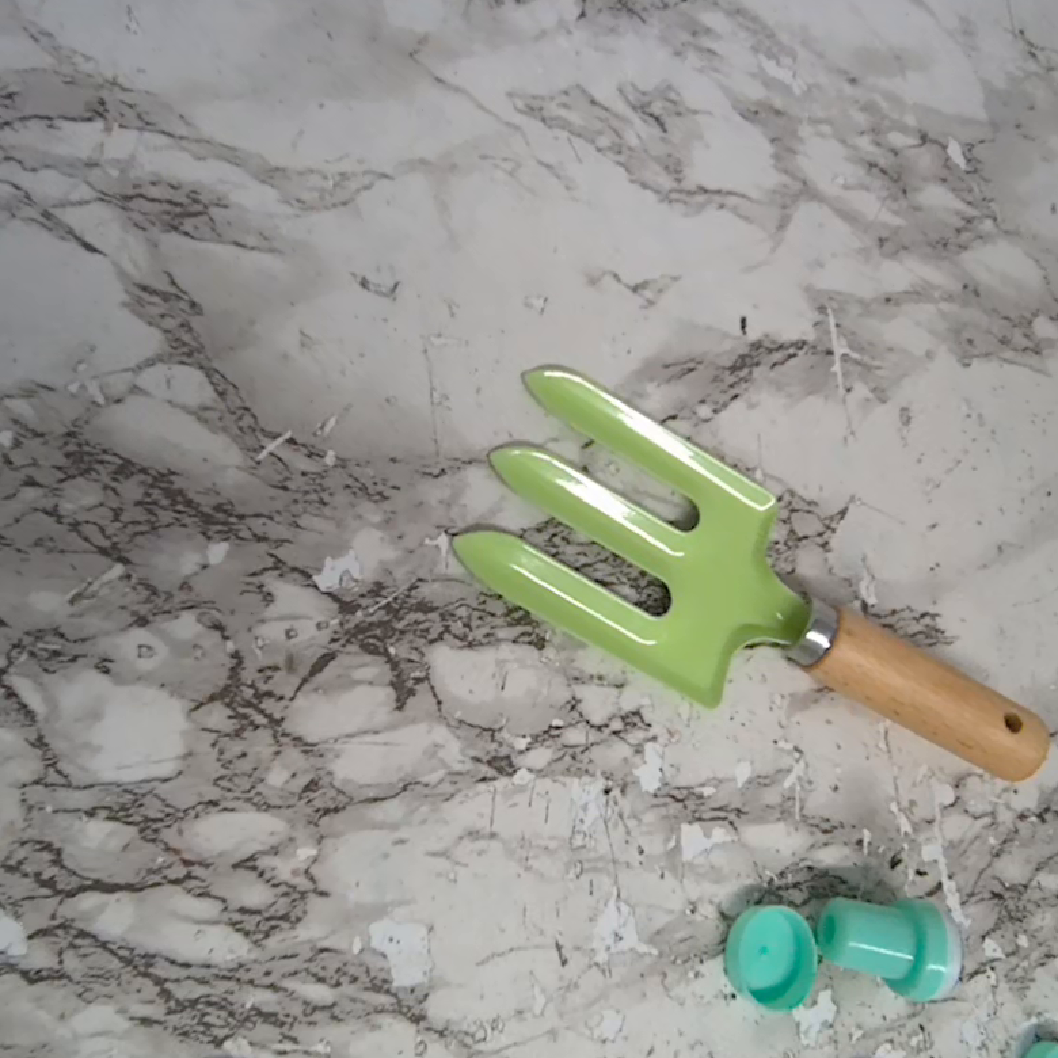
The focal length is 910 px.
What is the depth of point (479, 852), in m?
0.24
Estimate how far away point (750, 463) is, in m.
0.29
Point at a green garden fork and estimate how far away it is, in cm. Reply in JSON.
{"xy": [729, 612], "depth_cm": 27.4}
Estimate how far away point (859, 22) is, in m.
0.35
